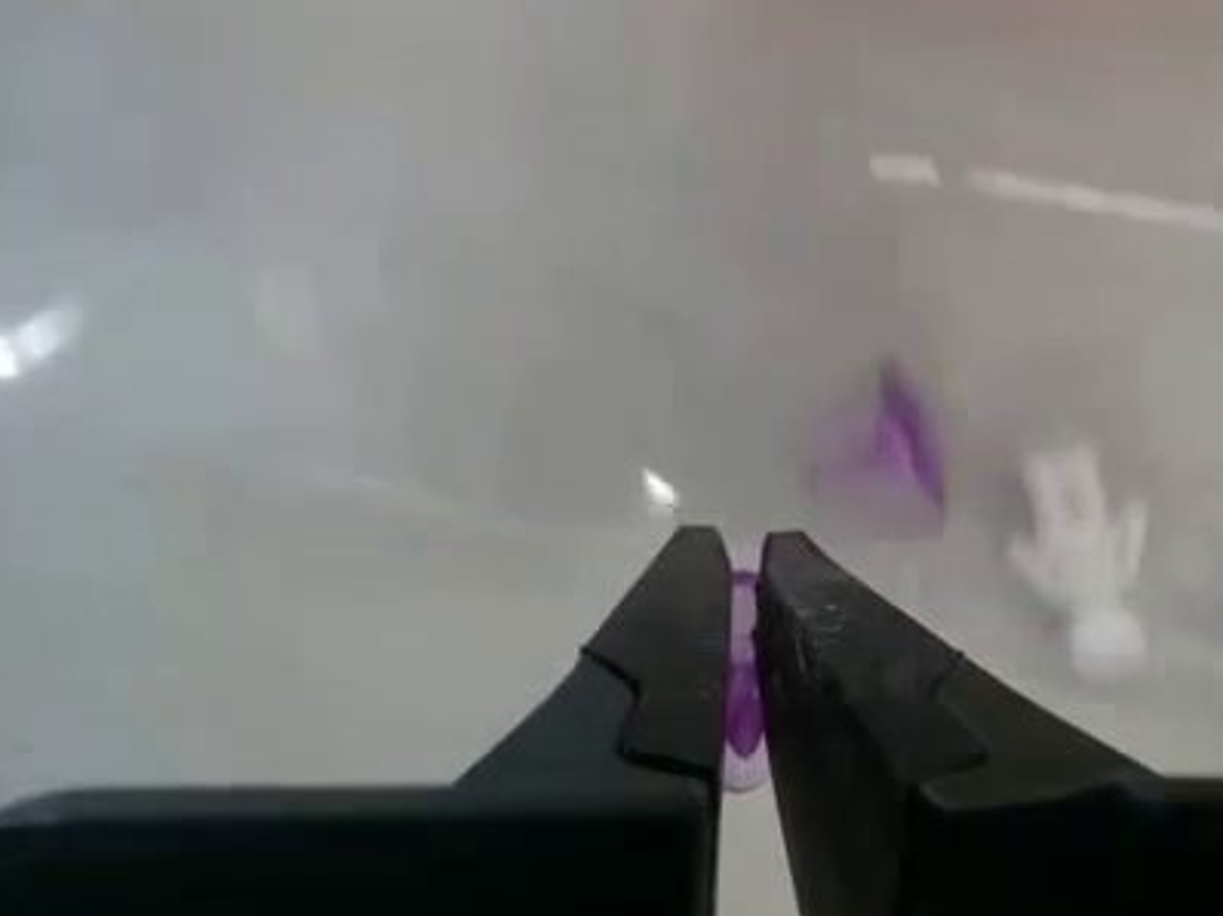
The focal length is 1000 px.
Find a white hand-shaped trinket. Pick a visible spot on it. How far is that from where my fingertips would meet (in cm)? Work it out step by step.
Where the fingertips would meet: pixel (762, 587), depth ≈ 10.9 cm
White hand-shaped trinket: pixel (1080, 557), depth ≈ 15.8 cm
Forward = object depth − fingertip depth = 15.8 − 10.9 = 4.9 cm
Right of the fingertips ≈ 5.5 cm
Down from the fingertips ≈ 0.4 cm
Total distance = √(forward² + right² + down²) = √(4.9² + 5.5² + 0.4²) = 7.4 cm
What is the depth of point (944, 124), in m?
0.16
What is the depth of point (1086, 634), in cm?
16.0
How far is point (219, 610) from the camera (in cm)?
18.2
